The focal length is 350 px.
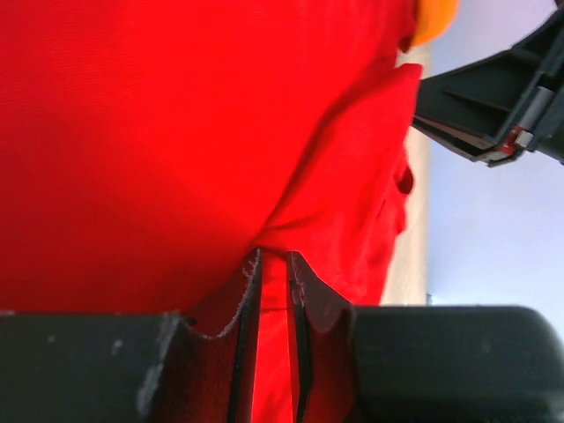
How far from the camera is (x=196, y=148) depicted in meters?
0.120

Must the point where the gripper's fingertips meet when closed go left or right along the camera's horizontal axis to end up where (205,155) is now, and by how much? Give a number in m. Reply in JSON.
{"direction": "left", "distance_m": 0.024}

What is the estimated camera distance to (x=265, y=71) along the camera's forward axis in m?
0.145

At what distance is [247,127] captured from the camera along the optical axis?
141 millimetres

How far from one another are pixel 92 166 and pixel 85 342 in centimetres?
7.0

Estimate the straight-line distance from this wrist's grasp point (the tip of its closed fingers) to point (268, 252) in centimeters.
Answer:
0.6

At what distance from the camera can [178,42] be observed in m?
0.108

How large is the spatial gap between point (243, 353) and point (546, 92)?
0.856 ft

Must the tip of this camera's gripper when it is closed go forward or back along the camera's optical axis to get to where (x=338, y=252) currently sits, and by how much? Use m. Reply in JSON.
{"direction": "forward", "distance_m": 0.047}

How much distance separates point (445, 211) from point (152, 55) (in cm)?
58.2

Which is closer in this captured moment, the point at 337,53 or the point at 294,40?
the point at 294,40

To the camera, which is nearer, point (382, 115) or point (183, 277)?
point (183, 277)

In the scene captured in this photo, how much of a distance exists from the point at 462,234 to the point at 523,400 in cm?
64.0

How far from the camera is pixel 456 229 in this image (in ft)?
1.962

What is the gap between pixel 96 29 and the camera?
8.8cm

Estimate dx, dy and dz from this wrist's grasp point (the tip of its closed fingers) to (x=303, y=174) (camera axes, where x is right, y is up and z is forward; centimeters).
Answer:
(1.4, 3.8, 2.6)

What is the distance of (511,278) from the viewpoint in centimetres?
59.7

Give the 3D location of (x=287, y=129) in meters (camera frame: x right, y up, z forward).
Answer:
(0.002, 0.039, 0.163)

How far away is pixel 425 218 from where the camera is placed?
54.0 centimetres

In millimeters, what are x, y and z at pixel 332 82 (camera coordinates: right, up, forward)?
(28, 73, 191)

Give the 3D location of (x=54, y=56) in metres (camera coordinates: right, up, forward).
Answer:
(-0.054, 0.037, 0.080)

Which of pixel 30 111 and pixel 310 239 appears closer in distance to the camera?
pixel 30 111

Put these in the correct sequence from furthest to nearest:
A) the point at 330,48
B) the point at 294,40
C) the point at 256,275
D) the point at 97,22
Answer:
the point at 330,48 > the point at 294,40 > the point at 256,275 > the point at 97,22

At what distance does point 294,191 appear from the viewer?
16.8 centimetres

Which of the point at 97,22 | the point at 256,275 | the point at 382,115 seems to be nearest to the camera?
the point at 97,22

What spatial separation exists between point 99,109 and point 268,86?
7.6 centimetres

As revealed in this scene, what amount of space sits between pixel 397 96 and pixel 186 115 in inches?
6.29
